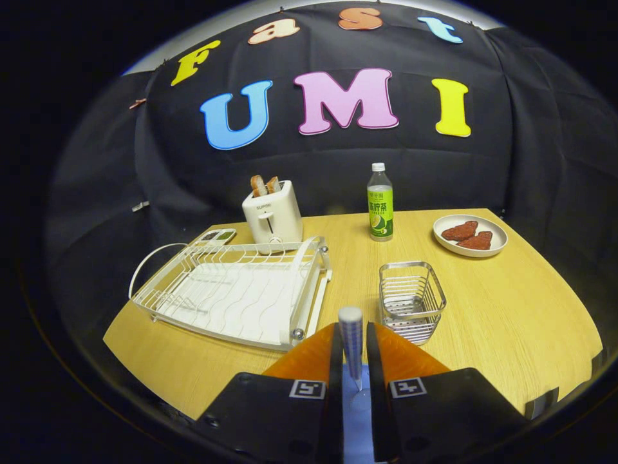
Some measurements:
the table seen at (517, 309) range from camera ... 0.185 metres
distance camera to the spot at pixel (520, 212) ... 0.558 metres
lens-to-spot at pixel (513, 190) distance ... 0.578 metres
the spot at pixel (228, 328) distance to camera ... 0.312 metres
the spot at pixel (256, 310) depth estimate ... 0.347 metres
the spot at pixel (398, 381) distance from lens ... 0.057 metres
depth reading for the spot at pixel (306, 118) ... 0.616 metres
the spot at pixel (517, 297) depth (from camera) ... 0.205 metres
